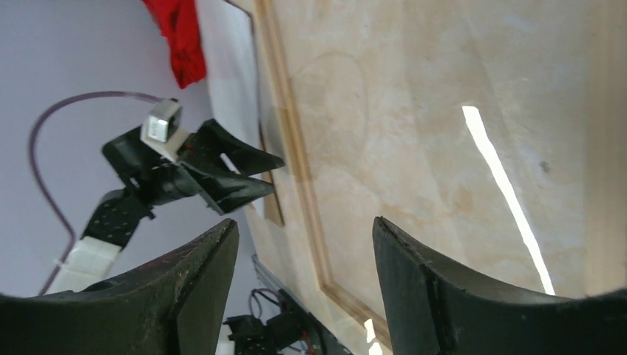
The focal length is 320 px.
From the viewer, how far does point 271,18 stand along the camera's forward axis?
1.234ft

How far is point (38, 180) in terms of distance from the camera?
0.679 m

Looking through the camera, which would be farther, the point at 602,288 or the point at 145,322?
the point at 602,288

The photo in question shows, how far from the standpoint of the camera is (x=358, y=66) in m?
0.266

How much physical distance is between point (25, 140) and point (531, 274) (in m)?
0.888

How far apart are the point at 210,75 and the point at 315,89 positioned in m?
0.455

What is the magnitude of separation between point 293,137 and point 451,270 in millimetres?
339

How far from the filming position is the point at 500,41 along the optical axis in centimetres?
16.2

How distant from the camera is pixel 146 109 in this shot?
2.501ft

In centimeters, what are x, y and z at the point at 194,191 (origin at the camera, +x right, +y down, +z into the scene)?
(-16.5, 1.6, 44.0)

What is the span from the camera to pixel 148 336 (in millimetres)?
67

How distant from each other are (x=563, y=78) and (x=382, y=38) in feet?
0.404

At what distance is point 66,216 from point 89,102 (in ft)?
0.854

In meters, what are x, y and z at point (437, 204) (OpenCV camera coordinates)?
(0.091, 0.018, 0.234)

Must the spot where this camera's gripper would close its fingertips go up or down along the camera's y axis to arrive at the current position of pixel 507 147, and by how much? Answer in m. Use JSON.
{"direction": "up", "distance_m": 0.038}

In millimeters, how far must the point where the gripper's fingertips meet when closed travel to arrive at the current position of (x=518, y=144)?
122

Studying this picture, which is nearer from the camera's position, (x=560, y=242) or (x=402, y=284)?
(x=402, y=284)

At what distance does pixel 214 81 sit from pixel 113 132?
27.1cm

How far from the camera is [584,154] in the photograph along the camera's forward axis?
145 millimetres

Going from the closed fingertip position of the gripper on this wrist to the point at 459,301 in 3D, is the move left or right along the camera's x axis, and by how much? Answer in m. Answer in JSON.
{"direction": "right", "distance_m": 0.034}

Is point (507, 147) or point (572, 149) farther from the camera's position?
point (507, 147)

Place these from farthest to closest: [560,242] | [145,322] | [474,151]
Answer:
[474,151], [560,242], [145,322]

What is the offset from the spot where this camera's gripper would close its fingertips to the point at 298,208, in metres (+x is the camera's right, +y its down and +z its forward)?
(-0.019, 0.023, 0.337)

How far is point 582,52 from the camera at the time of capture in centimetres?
13.5

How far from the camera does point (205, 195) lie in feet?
1.374

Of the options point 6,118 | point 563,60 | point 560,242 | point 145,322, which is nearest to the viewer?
point 145,322

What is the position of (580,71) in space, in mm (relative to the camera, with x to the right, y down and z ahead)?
(116, -47, 137)
